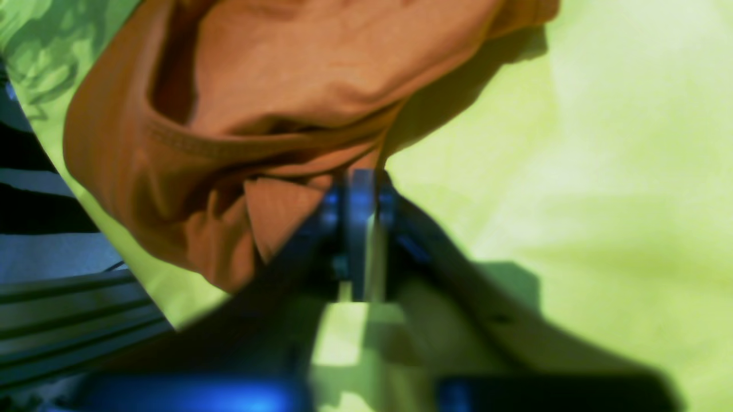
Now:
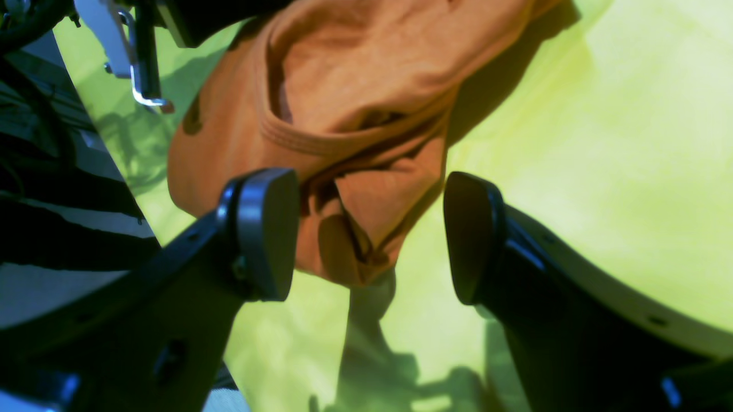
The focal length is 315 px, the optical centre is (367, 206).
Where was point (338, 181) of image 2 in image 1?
moved
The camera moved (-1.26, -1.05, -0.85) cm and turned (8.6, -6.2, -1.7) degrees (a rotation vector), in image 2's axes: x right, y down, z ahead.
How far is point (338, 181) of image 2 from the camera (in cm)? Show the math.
Match in image 1: it moved, so can't triangulate
Estimated depth ≈ 16.1 cm
